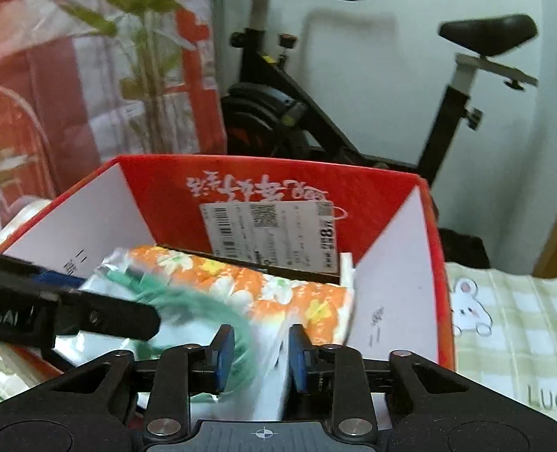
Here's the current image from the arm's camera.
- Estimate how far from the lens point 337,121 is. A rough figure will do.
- 113 centimeters
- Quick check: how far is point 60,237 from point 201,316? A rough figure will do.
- 18 centimeters
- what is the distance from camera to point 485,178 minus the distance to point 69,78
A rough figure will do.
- 40 centimeters
